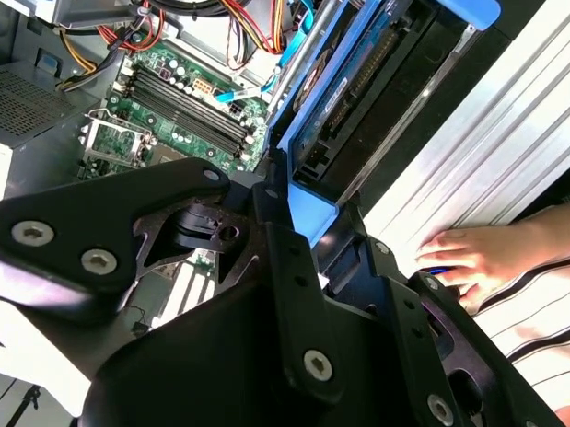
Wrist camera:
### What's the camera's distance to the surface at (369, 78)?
Roughly 13.4 cm from the viewpoint.

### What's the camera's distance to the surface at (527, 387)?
Roughly 9.0 cm from the viewpoint.

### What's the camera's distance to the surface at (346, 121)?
Roughly 14.2 cm from the viewpoint.

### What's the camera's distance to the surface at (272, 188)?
Roughly 12.2 cm from the viewpoint.

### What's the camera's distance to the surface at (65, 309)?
Roughly 6.2 cm from the viewpoint.

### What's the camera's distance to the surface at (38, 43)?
Roughly 38.2 cm from the viewpoint.

